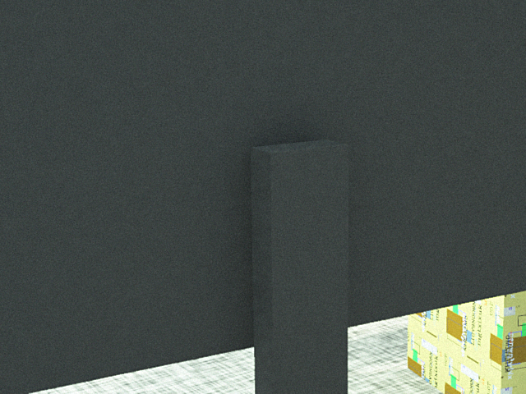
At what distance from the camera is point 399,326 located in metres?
1.14

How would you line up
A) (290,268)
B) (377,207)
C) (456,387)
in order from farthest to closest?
(456,387) → (377,207) → (290,268)

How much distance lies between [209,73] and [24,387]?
210 millimetres

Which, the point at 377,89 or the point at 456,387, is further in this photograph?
the point at 456,387

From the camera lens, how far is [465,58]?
699 mm

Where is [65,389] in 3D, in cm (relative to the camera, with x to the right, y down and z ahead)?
(-18.8, 18.3, 98.0)

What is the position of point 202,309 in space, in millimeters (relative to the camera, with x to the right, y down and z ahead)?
(-37, 69, 636)

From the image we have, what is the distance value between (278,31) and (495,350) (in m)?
0.38

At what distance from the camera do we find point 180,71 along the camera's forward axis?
60.0 cm

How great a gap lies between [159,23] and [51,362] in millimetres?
204

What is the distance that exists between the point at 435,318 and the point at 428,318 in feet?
0.04

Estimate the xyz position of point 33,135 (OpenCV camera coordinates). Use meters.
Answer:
(-0.126, -0.034, 0.565)

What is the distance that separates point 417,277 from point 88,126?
26.2cm

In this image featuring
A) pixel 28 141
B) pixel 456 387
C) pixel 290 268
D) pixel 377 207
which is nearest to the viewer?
pixel 28 141

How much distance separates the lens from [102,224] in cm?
59.4

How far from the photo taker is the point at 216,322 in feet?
2.11

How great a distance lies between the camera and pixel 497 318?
858mm

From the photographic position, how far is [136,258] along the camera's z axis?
0.61m

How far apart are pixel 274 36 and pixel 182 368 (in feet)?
1.61

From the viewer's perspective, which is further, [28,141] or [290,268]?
[290,268]

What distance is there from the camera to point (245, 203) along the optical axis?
0.64 meters

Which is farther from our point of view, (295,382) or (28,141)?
(295,382)

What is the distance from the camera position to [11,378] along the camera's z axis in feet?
1.92
